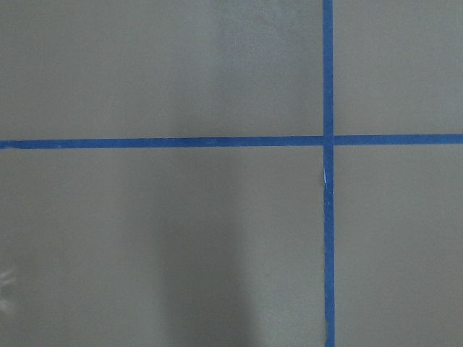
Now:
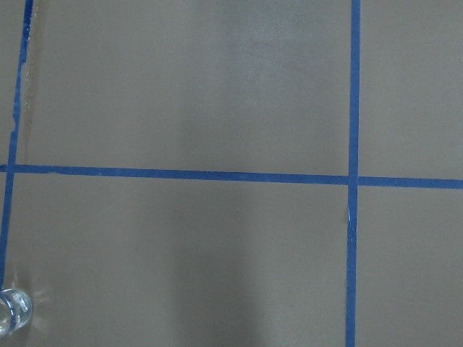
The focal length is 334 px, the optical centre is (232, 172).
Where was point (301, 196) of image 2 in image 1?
[274, 160]
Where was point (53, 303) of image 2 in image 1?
[19, 285]
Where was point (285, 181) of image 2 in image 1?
[256, 145]
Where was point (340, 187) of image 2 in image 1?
[315, 148]
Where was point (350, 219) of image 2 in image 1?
[326, 181]
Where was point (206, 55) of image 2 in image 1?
[166, 11]
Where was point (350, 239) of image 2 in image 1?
[327, 203]
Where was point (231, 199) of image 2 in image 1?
[199, 166]
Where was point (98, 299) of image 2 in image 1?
[65, 278]
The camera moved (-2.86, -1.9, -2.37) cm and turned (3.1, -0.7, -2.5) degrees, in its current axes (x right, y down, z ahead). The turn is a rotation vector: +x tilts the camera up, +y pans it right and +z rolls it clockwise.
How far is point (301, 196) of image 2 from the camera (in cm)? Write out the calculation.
Same point in image 1: (274, 160)
Lens distortion: small
Corrected for the turn = (274, 160) rotated by (-3.1, 0.7, 2.5) degrees = (278, 180)
Parallax in x = 278 − 301 = -23 px
Pixels from centre = 278 − 232 = 46 px
Depth = (focal length × move right − pixels from centre × move ahead) / parallax = (334 × (-2.86) − 46 × (-2.37)) / (-23) = (-955.24 − (-109.02)) / (-23) = -846.22 / (-23) = 36.8 cm
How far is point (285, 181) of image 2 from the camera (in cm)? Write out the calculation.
Same point in image 1: (256, 145)
Lens distortion: small
Corrected for the turn = (256, 145) rotated by (-3.1, 0.7, 2.5) degrees = (261, 164)
Parallax in x = 261 − 285 = -24 px
Pixels from centre = 261 − 232 = 29 px
Depth = (focal length × move right − pixels from centre × move ahead) / parallax = (334 × (-2.86) − 29 × (-2.37)) / (-24) = (-955.24 − (-68.73)) / (-24) = -886.51 / (-24) = 36.9 cm
